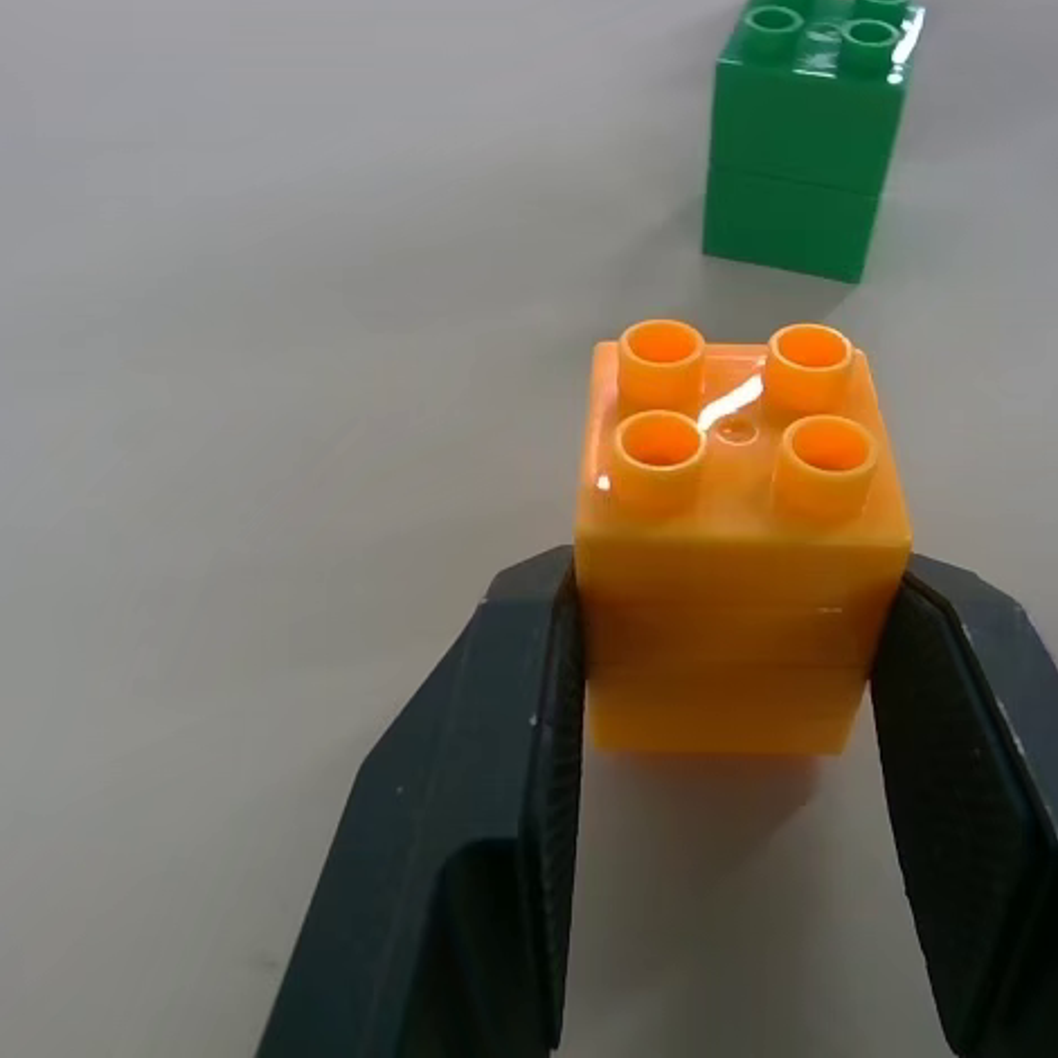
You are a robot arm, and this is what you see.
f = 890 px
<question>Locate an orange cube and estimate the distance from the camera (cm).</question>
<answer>[739, 532], 8 cm</answer>
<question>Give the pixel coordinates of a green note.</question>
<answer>I can't answer that: there isn't a green note in the photo.</answer>
